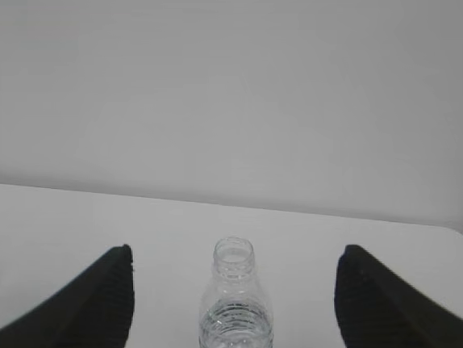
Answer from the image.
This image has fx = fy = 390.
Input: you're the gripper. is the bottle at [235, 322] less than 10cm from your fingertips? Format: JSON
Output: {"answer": false}
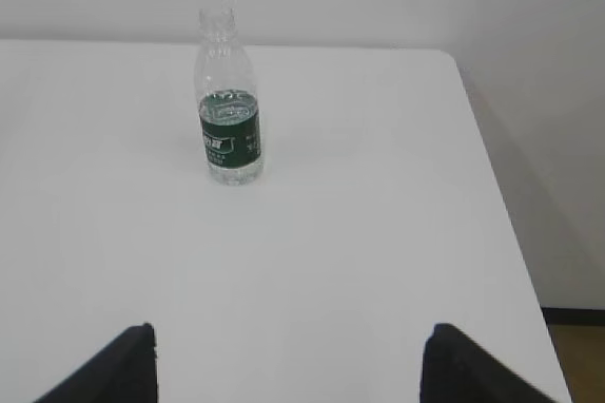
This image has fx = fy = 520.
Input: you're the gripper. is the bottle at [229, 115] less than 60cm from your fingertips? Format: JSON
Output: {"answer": true}
